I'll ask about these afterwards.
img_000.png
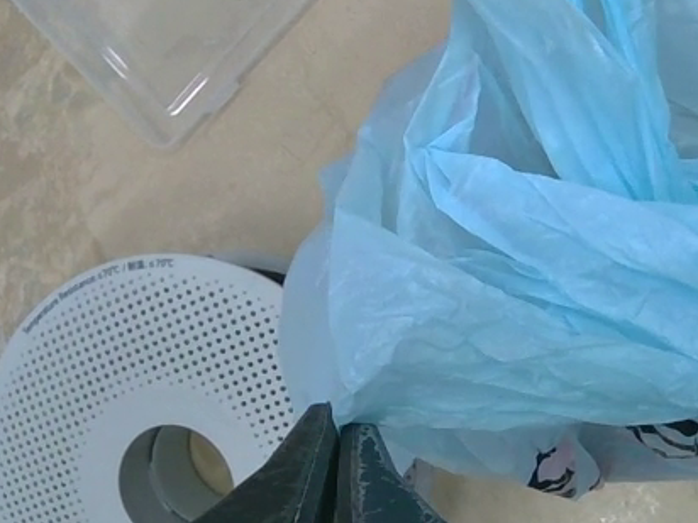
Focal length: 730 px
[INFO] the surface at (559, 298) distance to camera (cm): 12.1
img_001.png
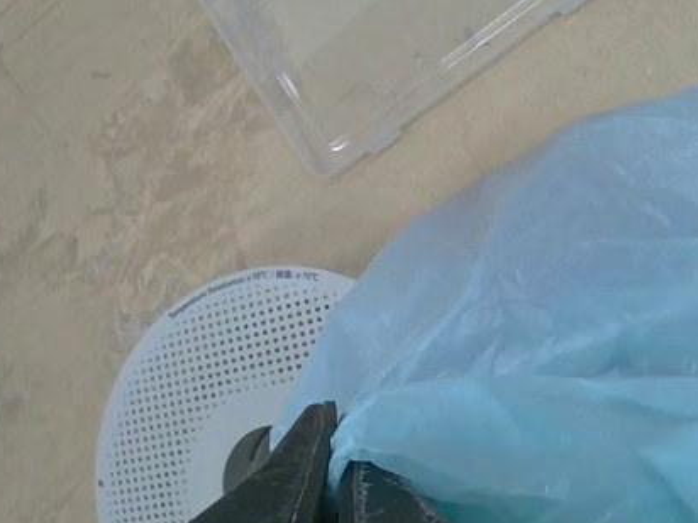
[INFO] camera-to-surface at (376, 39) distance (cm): 40.1
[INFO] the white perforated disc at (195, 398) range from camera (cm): 34.1
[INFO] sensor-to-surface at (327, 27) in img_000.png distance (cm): 34.9
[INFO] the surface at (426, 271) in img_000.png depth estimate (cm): 12.4
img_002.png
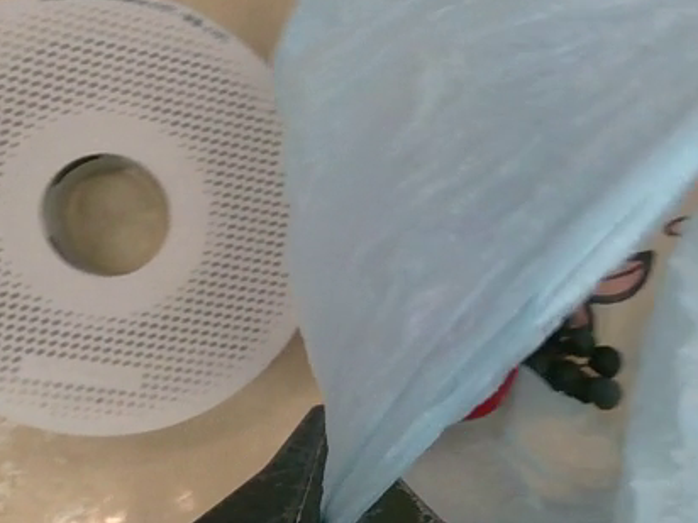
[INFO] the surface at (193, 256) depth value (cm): 33.6
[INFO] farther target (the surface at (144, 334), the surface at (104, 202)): surface at (104, 202)
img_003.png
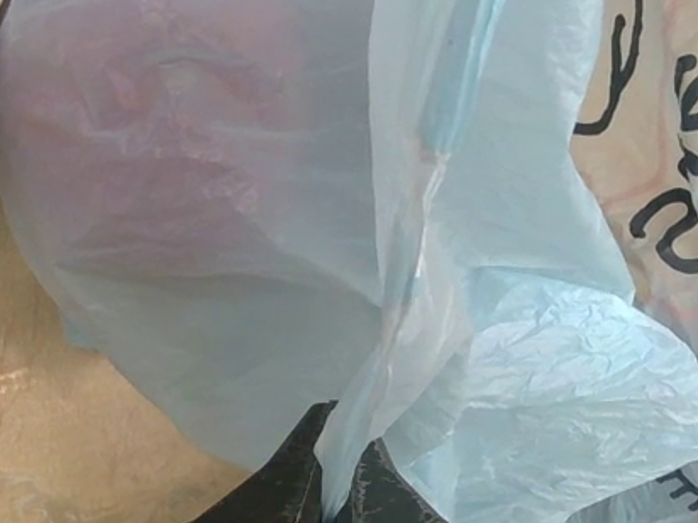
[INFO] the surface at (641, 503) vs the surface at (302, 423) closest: surface at (302, 423)
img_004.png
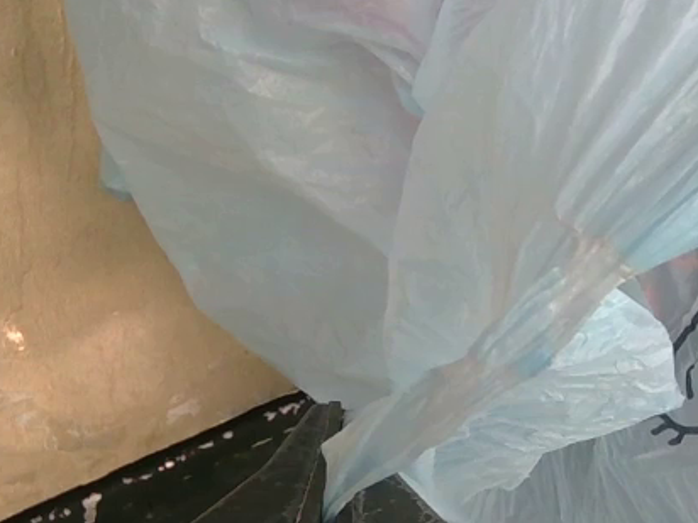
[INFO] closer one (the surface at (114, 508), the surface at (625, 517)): surface at (625, 517)
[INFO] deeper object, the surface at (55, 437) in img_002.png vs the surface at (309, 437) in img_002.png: surface at (55, 437) in img_002.png
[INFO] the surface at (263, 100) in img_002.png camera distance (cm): 34.2
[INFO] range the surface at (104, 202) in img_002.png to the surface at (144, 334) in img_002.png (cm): 9.2
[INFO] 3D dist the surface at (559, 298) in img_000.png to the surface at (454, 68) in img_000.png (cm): 5.2
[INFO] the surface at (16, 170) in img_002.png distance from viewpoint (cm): 32.0
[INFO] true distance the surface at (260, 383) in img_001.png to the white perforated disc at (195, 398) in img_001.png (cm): 3.5
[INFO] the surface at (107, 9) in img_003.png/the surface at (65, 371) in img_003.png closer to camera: surface at (107, 9) in img_003.png
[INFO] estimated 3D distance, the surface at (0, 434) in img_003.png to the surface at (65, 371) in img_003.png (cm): 2.5
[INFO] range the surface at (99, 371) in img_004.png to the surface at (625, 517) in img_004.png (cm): 16.8
